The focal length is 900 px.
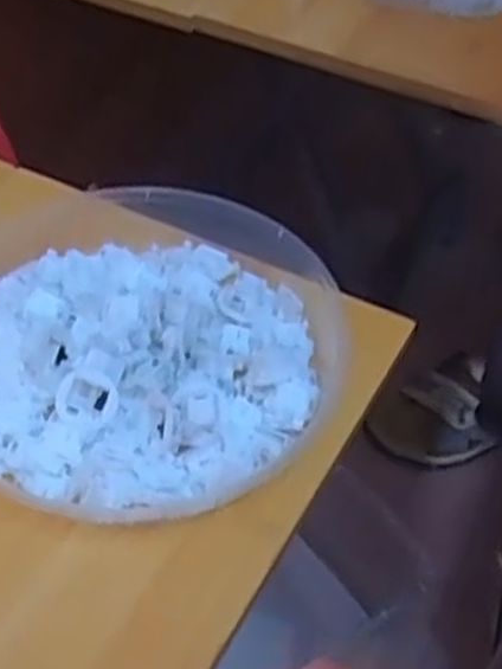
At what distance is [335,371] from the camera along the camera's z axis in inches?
20.34

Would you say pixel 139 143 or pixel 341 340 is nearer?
pixel 341 340

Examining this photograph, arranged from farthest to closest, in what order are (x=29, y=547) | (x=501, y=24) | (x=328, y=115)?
(x=328, y=115) > (x=501, y=24) > (x=29, y=547)

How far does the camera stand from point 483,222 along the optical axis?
1519 millimetres

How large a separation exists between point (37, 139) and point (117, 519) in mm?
1295

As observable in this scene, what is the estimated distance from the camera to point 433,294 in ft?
5.491

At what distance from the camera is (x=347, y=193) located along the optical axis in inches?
59.71

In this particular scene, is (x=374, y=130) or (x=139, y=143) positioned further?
(x=139, y=143)

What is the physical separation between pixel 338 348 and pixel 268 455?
96mm

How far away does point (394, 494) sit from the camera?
1.080 meters

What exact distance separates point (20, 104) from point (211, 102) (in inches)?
14.17

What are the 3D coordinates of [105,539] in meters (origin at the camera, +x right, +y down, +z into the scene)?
(-0.070, 0.099, 0.427)

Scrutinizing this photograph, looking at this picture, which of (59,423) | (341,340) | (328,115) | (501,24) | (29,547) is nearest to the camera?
(29,547)

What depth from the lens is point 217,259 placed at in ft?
1.846

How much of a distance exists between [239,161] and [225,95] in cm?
17.2

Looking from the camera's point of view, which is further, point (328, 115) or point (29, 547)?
point (328, 115)

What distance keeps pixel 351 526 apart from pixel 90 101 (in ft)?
2.902

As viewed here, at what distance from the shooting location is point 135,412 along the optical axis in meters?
0.483

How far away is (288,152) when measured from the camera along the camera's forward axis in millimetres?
1478

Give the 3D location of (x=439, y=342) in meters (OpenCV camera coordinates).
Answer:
(0.353, 0.017, 1.730)

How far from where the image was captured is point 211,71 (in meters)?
1.355

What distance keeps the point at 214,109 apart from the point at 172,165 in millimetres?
202

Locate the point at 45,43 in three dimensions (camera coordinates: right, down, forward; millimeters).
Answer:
(-323, -455, 1434)
